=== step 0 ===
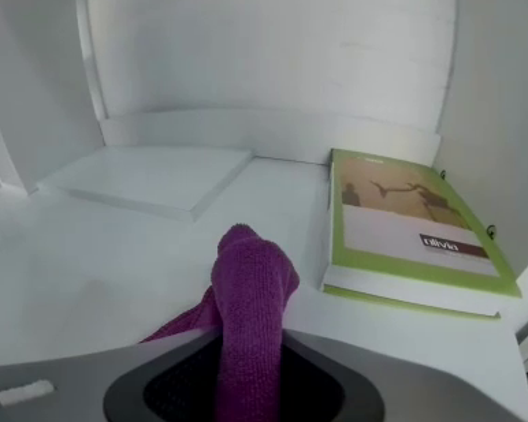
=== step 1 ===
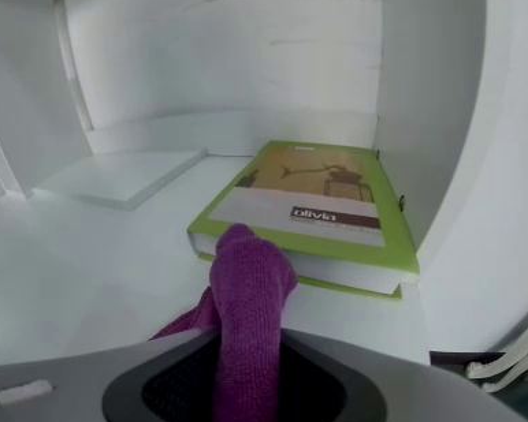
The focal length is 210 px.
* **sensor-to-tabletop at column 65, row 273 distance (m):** 0.146
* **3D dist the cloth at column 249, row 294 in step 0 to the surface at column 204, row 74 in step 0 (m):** 0.375
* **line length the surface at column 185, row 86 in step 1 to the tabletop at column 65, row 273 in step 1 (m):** 0.357
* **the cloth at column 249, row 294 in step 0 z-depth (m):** 0.079
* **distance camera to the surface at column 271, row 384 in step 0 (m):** 0.063
